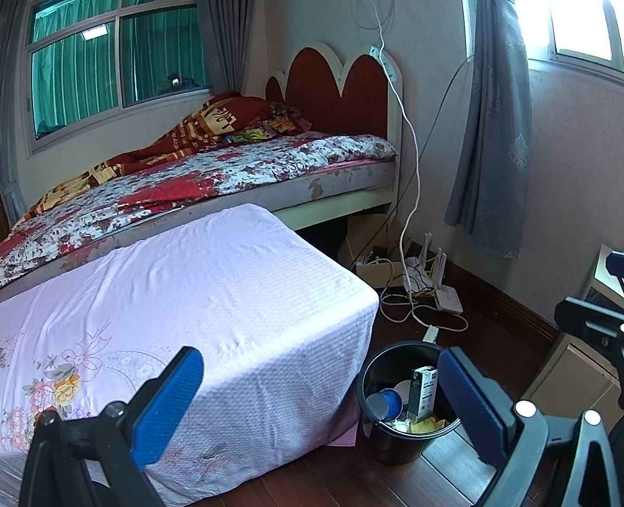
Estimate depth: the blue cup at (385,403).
54.4 centimetres
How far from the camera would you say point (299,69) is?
153.1 centimetres
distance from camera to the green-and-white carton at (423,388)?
52.3 centimetres
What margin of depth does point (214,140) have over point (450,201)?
63.7 centimetres
